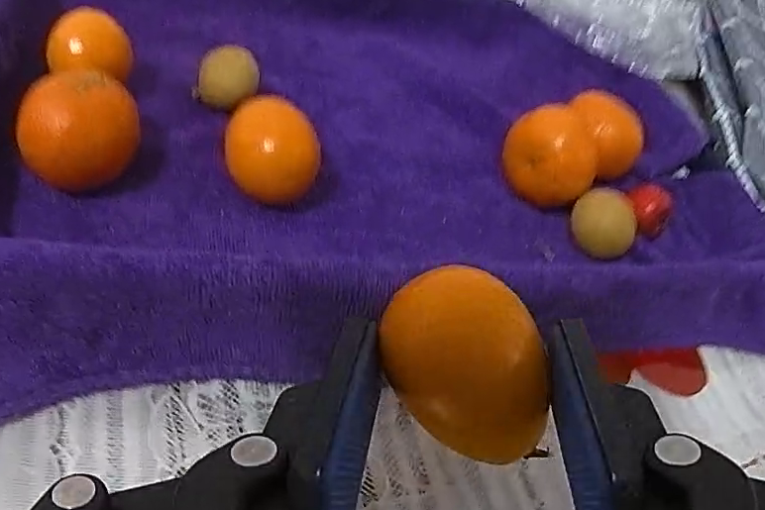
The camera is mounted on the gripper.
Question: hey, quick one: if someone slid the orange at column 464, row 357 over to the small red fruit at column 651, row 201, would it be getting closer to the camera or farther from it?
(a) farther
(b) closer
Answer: a

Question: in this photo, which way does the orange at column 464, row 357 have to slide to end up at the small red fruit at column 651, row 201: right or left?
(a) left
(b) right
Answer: b

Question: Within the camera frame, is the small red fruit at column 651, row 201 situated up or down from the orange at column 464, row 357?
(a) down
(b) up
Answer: b

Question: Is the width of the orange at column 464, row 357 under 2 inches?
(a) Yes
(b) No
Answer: a

